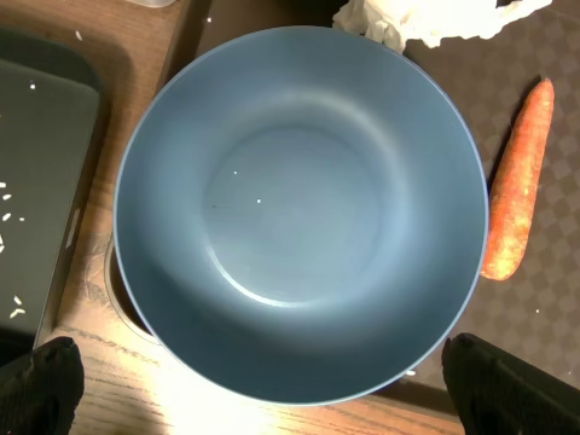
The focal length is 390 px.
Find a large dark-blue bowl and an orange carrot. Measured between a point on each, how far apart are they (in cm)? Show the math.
Large dark-blue bowl: pixel (301, 203), depth ~ 25.2 cm
Orange carrot: pixel (516, 181), depth ~ 24.4 cm
Offset in the image plane ~ 13.5 cm
Depth offset = 25.2 - 24.4 = 0.8 cm
Total distance = sqrt(offset in the image plane**2 + depth offset**2) = sqrt(13.5**2 + 0.8**2) = 13.5 cm
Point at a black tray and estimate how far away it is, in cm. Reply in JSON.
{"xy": [44, 134], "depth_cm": 23.6}
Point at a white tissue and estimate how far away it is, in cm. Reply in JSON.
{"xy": [393, 22], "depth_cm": 23.5}
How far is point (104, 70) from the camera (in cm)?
24.1
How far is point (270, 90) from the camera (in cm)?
23.3
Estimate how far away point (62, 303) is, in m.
0.24
